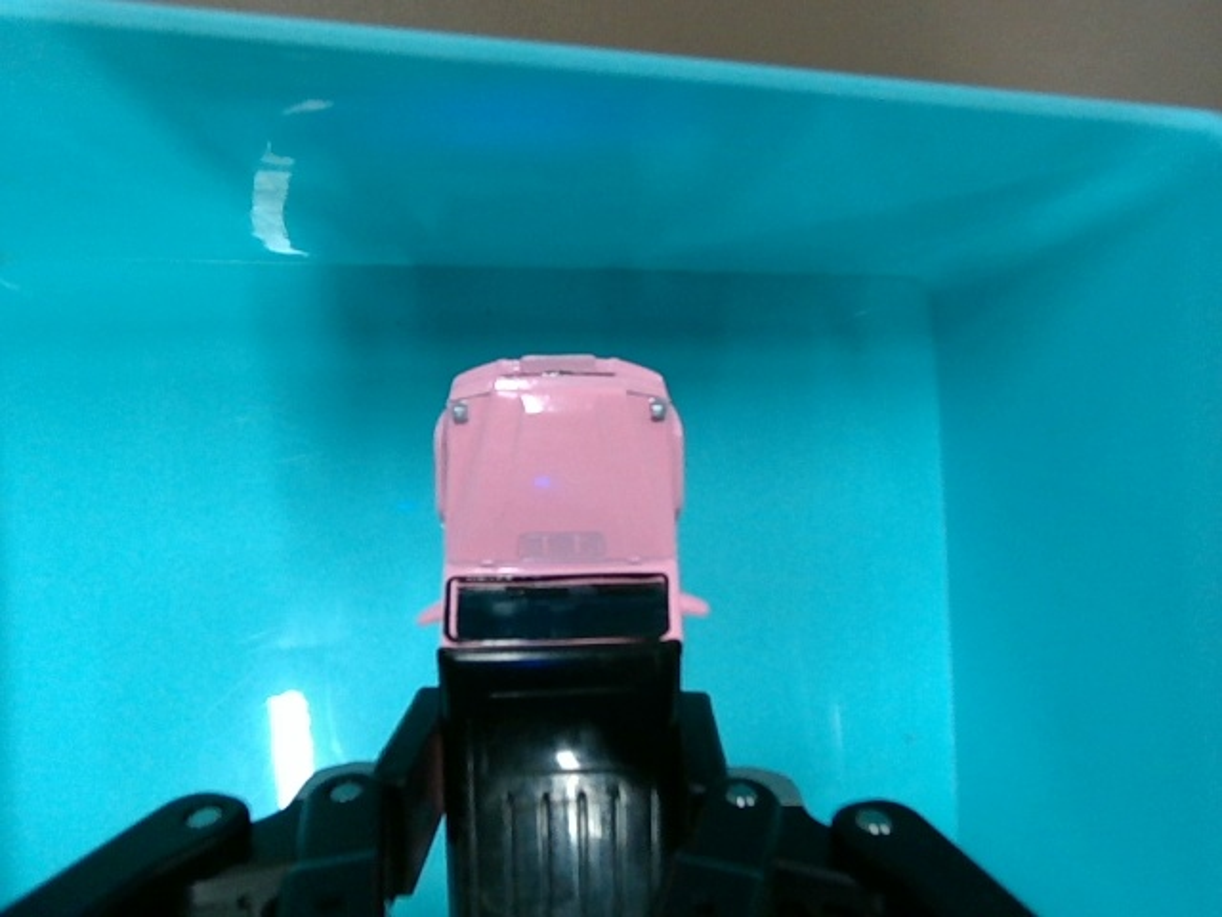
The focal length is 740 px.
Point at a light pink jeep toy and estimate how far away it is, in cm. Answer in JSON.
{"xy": [558, 447], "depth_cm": 14.0}
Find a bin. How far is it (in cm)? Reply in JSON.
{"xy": [923, 306], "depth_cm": 26.0}
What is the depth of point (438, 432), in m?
0.15
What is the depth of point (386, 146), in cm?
15.2
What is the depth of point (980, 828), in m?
0.25
